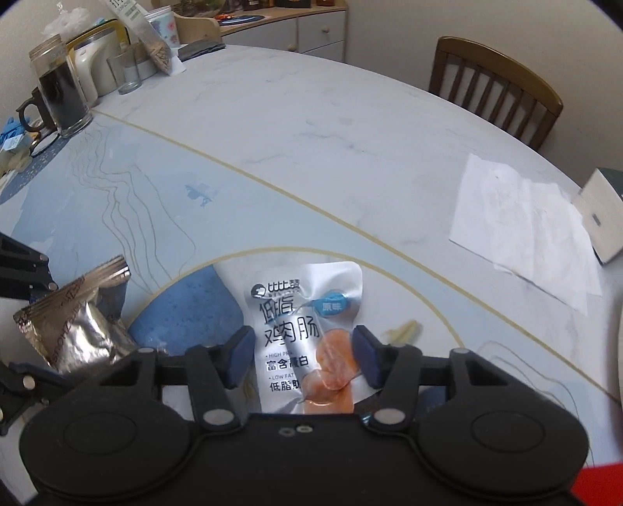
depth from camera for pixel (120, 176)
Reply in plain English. Along the camera's viewing axis, pixel (120, 176) is 25.1 cm out.
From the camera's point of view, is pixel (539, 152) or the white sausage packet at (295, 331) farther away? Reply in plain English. Comparing the white sausage packet at (295, 331) with pixel (539, 152), the object at greater depth is pixel (539, 152).
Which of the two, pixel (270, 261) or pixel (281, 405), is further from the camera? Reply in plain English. Checking pixel (270, 261) against pixel (281, 405), the farther from the camera turns out to be pixel (270, 261).
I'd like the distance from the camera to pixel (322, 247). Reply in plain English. Pixel (322, 247) sits 20.3 cm from the camera.
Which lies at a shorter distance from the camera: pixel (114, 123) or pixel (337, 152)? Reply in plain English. Comparing pixel (114, 123) with pixel (337, 152), the nearer to the camera is pixel (337, 152).
